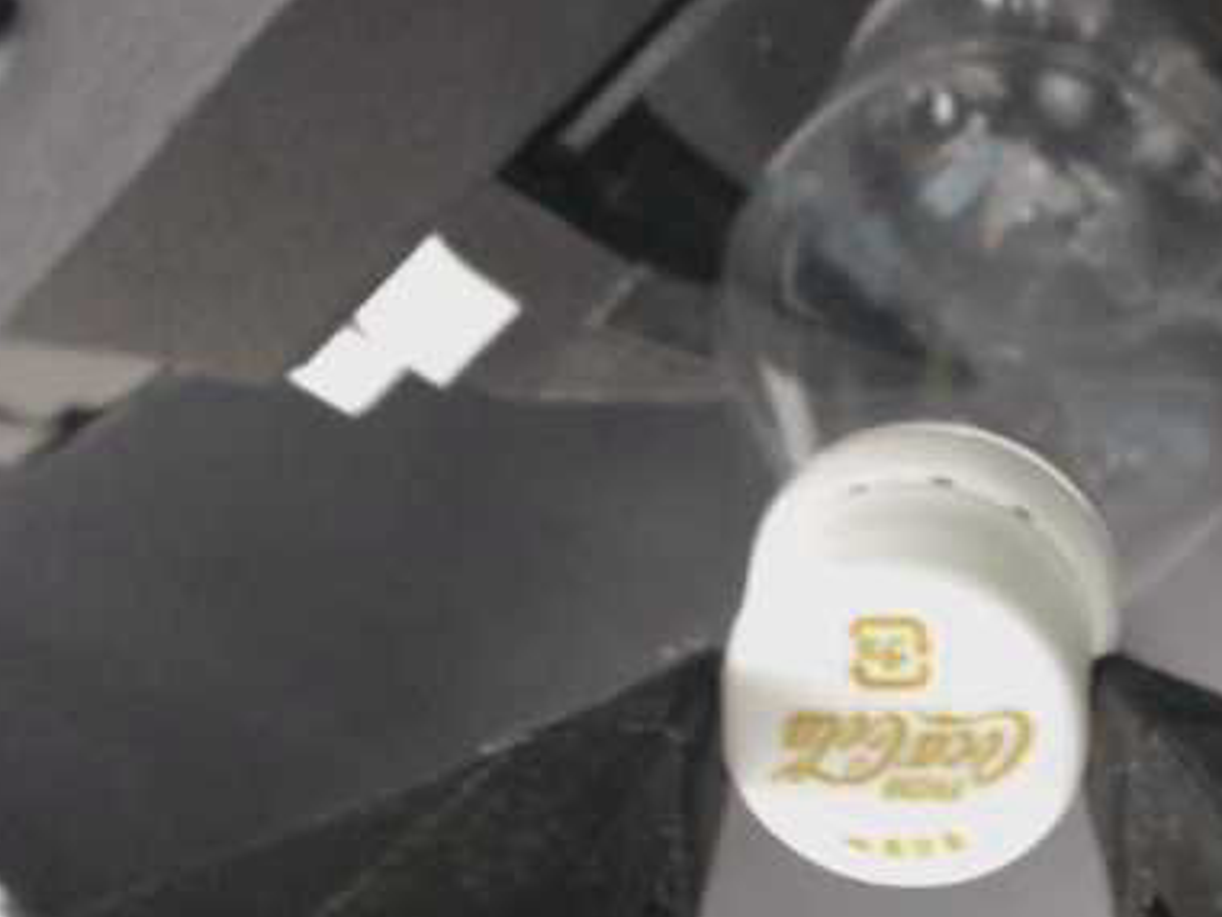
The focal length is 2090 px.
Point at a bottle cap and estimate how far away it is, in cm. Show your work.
Pixel: (908, 699)
Edges: (873, 881), (958, 426)
Apparent size = √((958 - 873)² + (881 - 426)²) = 463 px
Physical size ≈ 3.7 cm
Distance from the camera = focal length × physical size / apparent size = 2090 × 3.7 / 463 = 16.7 cm
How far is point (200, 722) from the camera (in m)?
0.379
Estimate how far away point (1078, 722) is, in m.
0.154
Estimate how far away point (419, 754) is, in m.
0.375
